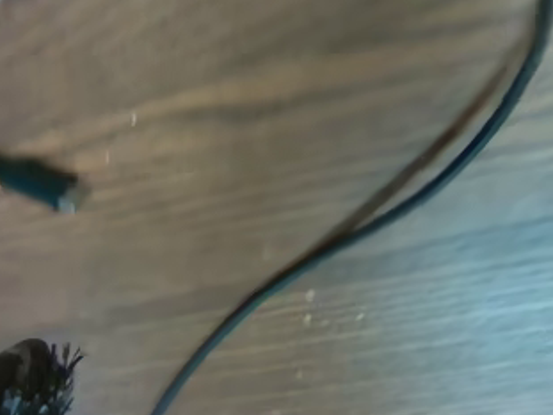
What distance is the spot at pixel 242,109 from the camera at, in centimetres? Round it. 19
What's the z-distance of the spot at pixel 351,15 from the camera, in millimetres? 170
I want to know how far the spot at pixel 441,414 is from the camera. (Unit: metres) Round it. 0.22
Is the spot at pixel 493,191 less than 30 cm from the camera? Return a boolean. True
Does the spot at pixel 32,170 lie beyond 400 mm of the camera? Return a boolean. False
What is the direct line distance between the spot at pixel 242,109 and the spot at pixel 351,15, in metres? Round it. 0.05
